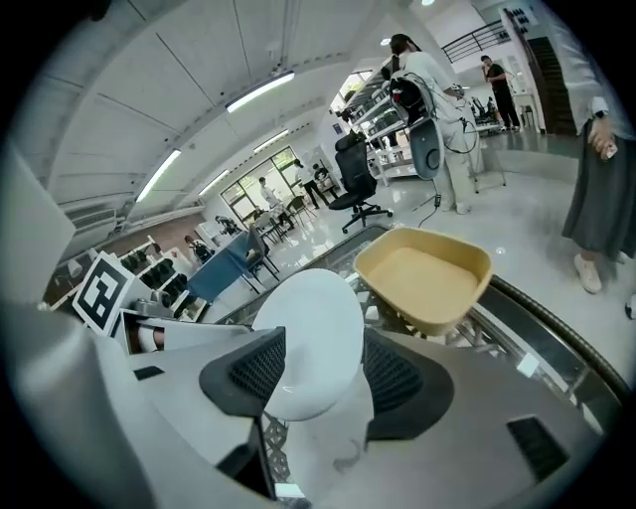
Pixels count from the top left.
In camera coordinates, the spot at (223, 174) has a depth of 3.7 metres.
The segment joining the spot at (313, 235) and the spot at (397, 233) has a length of 2.5 metres.
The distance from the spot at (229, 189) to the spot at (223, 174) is 0.9 metres.
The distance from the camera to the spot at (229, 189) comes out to 4.5 metres.
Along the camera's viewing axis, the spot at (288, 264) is 2.3 metres out.
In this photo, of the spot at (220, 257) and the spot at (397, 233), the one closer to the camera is the spot at (397, 233).
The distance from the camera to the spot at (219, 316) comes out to 2.2 metres.
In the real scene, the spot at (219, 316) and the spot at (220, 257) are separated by 1.6 metres, point to point.
